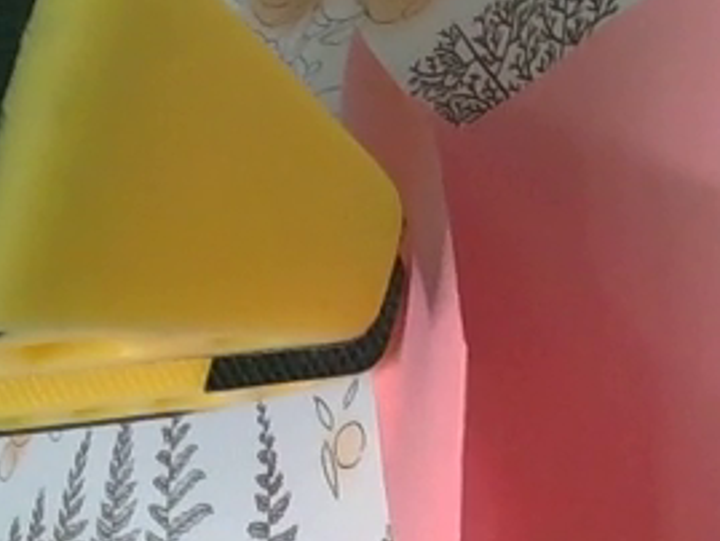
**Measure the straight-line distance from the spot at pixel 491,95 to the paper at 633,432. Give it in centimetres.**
6.4 cm

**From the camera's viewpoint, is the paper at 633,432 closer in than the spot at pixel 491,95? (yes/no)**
yes

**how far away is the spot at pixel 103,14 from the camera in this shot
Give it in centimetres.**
8.1 cm

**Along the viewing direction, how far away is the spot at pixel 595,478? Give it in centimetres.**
12.1 cm

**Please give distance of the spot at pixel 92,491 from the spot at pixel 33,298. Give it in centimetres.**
15.2 cm

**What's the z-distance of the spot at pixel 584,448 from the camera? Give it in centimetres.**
12.4 cm

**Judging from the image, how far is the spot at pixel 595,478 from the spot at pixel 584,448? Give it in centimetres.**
0.4 cm

